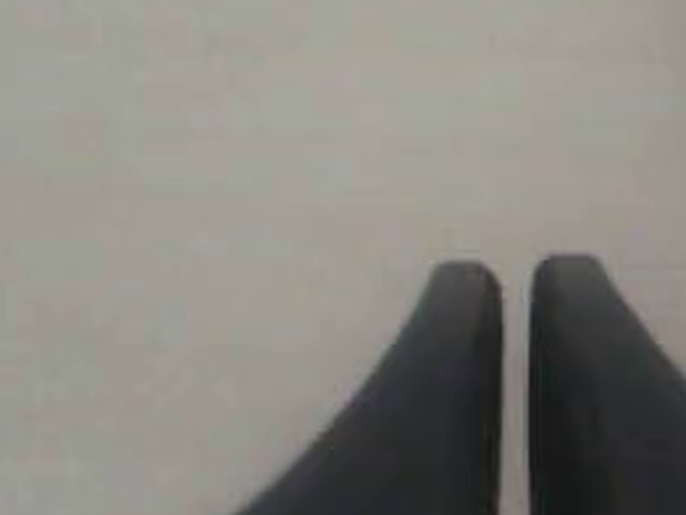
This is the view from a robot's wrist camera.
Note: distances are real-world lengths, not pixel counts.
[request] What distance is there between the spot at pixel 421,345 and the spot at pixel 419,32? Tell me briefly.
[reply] 285 millimeters
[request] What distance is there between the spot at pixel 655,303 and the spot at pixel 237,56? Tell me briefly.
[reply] 144 millimeters
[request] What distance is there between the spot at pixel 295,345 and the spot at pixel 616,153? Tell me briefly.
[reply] 103 millimeters
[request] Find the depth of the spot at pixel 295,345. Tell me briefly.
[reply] That's 280 millimeters.
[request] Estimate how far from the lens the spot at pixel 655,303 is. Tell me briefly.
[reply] About 286 millimeters from the camera.
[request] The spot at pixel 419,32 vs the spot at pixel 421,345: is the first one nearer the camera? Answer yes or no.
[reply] no
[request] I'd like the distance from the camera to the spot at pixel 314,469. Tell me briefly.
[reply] Its depth is about 83 millimeters.
